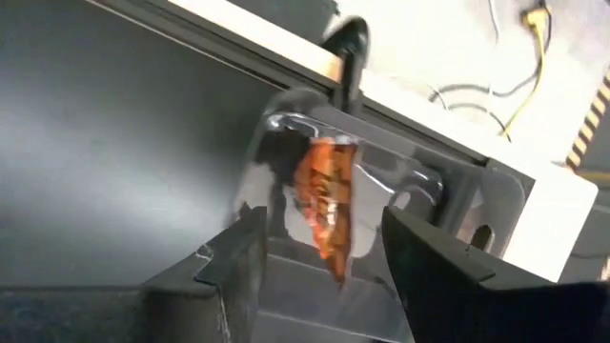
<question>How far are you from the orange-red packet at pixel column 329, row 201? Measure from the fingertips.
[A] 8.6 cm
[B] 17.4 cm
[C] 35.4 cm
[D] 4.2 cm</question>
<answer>A</answer>
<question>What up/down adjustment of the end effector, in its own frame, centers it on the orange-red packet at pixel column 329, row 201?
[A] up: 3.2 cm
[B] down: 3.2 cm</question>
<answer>B</answer>
